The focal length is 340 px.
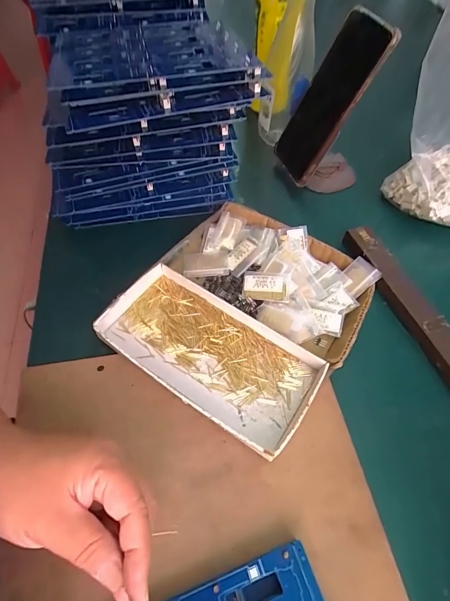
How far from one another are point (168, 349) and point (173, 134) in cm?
22.1

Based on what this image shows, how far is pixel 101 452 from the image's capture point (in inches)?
8.19

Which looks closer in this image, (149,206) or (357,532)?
(357,532)

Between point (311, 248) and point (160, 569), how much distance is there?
30.4 centimetres

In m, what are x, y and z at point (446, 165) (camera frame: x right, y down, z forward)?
(0.268, -0.164, 0.415)

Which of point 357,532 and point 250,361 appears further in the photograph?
point 250,361

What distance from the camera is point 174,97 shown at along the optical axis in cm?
33.7

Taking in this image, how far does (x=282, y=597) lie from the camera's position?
0.216 metres

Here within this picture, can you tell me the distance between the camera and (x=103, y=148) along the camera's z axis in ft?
1.136

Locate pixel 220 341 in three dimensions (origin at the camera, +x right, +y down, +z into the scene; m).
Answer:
(-0.004, 0.038, 0.318)

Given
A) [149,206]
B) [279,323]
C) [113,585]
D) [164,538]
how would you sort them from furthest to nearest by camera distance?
[149,206]
[279,323]
[164,538]
[113,585]

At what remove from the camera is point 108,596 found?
224 millimetres

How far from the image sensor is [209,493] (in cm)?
25.7

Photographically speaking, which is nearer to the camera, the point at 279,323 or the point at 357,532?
the point at 357,532

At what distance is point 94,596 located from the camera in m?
0.223

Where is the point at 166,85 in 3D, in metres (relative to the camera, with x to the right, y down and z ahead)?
(-0.054, -0.198, 0.316)

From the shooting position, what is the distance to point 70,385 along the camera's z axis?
0.293 metres

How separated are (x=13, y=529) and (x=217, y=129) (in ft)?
1.210

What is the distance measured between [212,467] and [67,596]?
0.393ft

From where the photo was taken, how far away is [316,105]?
0.435m

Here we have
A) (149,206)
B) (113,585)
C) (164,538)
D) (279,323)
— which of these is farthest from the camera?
(149,206)

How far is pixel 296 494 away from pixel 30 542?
0.176m

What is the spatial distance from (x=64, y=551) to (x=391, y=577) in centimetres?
21.2
